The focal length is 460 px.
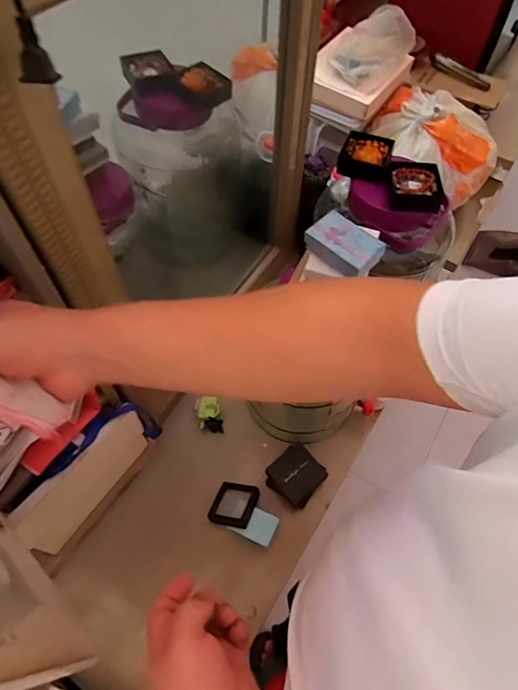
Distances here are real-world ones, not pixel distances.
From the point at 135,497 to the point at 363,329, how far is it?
64.7 centimetres

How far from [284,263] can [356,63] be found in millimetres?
440

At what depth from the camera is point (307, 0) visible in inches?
23.72

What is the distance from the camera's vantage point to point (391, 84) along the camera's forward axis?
3.085 ft

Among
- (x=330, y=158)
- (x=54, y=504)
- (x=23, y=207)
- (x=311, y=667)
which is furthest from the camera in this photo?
(x=330, y=158)

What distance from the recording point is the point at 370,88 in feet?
3.101

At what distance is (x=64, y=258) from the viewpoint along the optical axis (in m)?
0.456

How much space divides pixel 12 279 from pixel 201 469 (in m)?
0.509

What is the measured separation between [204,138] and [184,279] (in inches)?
12.33

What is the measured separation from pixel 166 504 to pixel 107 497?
102 mm

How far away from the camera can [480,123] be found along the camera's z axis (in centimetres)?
96.2

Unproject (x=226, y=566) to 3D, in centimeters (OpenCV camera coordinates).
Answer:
(-5.5, 39.3, 84.9)

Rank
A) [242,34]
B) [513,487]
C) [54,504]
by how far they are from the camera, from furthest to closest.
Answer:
[242,34] > [54,504] > [513,487]

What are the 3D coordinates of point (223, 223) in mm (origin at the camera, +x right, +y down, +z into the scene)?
(-82, -290, 1070)

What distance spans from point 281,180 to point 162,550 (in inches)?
28.50

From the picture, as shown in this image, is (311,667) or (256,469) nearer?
(311,667)

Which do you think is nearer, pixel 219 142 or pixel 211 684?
pixel 211 684

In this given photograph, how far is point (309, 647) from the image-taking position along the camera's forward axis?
36.2 centimetres

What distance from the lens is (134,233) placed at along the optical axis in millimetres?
973

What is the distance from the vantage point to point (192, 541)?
2.788 feet

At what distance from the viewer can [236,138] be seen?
0.923 metres

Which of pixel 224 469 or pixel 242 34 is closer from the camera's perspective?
pixel 224 469

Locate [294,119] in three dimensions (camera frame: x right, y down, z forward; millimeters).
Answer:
(66, -405, 788)
